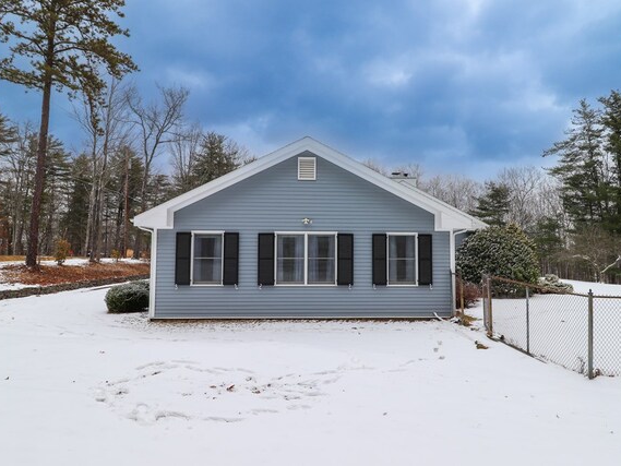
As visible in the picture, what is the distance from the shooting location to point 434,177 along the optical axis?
36966mm

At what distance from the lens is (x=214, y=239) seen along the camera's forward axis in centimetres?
953

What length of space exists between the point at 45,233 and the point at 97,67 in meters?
25.3

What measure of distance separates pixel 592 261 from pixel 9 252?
144 ft

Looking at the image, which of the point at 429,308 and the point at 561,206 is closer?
the point at 429,308

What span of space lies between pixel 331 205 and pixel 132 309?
6.51m

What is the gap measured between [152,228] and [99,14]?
11879 millimetres

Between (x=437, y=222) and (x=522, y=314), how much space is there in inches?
129

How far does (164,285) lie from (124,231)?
1024 inches

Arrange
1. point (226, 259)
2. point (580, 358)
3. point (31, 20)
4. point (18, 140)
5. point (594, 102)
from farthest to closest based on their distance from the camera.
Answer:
point (18, 140) → point (594, 102) → point (31, 20) → point (226, 259) → point (580, 358)

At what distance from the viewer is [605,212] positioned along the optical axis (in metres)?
25.0

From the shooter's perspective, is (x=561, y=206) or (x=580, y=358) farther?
(x=561, y=206)

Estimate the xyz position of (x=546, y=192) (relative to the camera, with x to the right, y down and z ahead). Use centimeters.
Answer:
(2001, -342, 3239)

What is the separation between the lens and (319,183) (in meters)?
9.80

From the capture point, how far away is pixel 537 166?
34.0 metres

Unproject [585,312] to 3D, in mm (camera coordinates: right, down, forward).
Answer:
(7470, 2170, 10383)

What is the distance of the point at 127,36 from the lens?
16.1 m

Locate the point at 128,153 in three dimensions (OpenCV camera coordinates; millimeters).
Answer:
(-13802, -6016, 28188)

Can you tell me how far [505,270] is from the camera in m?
11.9

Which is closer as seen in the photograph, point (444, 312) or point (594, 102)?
point (444, 312)

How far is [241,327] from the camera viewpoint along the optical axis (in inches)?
345

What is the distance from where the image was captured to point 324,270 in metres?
9.75

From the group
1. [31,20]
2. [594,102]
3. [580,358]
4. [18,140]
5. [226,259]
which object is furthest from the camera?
[18,140]
